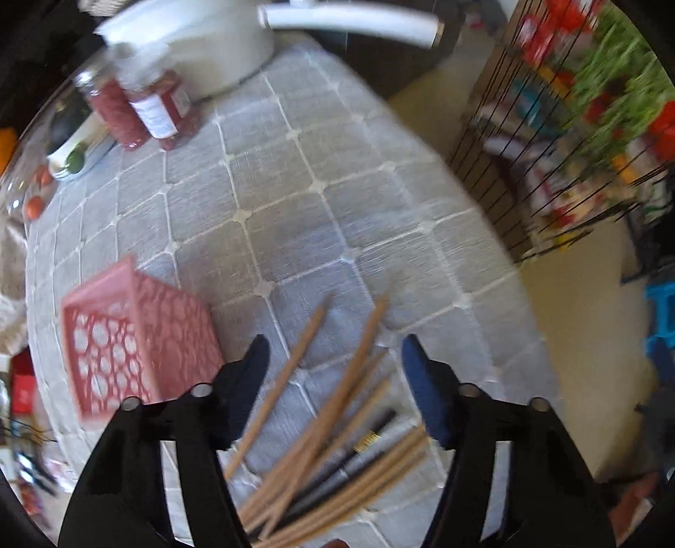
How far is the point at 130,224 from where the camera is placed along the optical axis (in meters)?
0.209

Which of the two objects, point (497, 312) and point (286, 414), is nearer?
point (286, 414)

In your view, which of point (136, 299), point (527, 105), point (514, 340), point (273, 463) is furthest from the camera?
point (527, 105)

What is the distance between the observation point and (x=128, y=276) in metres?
0.096

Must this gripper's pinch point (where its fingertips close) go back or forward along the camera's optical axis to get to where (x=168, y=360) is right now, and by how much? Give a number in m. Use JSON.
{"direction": "back", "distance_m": 0.023}

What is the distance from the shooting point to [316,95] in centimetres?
25.6

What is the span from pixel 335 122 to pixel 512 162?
12.41 inches

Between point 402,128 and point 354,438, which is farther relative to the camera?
point 402,128

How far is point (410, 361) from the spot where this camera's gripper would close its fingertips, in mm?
43

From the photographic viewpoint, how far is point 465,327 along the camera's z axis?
7.58 inches

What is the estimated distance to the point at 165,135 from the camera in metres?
0.209

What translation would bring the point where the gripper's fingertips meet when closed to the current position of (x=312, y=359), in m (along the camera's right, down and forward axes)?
(-0.018, 0.028, 0.055)

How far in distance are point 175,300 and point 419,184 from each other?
0.224 meters

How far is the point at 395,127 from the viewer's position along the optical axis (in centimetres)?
24.6

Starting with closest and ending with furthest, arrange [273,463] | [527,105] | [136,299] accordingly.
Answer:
1. [136,299]
2. [273,463]
3. [527,105]

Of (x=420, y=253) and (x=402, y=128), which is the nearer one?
(x=420, y=253)

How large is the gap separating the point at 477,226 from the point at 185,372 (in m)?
0.259

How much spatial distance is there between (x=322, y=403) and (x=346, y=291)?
0.088 metres

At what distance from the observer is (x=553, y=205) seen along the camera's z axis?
27.8 cm

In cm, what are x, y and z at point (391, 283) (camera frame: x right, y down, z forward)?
(4.3, 0.6, 20.2)

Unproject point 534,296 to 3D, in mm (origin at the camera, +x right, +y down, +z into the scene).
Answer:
(522, 54, 541)

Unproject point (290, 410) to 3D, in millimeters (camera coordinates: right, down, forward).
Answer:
(-35, 101, 175)

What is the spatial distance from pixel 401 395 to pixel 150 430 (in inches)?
6.63

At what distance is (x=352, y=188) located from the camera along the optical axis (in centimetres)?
22.5

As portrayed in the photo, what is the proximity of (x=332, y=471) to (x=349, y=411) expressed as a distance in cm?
5.4

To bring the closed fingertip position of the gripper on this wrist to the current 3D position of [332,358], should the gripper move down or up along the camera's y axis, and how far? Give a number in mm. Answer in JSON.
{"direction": "down", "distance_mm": 26}

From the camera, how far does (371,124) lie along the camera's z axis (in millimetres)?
245
